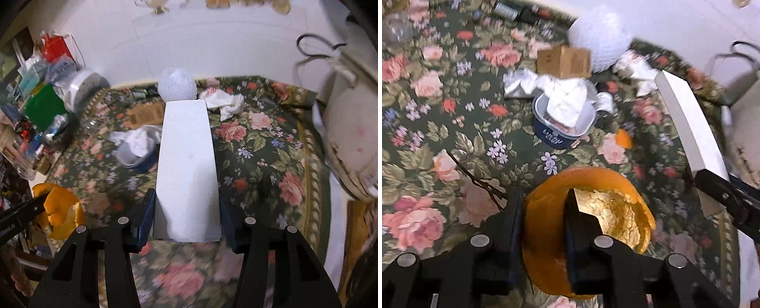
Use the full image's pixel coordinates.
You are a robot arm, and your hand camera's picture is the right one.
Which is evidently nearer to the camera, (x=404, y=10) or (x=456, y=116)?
(x=456, y=116)

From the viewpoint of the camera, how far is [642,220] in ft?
0.39

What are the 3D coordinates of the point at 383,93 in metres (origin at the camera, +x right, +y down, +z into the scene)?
(-0.235, -0.072, 0.233)

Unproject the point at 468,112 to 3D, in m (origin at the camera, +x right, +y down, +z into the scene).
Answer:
(-0.122, -0.049, 0.270)

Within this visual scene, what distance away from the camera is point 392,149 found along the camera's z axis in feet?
0.69

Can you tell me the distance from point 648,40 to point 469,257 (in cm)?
49.8

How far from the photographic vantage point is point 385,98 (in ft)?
0.76

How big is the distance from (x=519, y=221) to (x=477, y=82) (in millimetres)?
259

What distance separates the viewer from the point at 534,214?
0.344 ft

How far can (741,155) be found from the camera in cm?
38.7

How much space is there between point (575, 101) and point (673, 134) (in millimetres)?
208

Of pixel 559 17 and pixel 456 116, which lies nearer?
pixel 456 116

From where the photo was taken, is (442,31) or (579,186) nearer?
(579,186)

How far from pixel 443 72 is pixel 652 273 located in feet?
1.08

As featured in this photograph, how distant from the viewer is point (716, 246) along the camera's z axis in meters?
0.31

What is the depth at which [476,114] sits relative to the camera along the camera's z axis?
0.27 meters

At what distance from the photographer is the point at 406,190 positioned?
7.83 inches
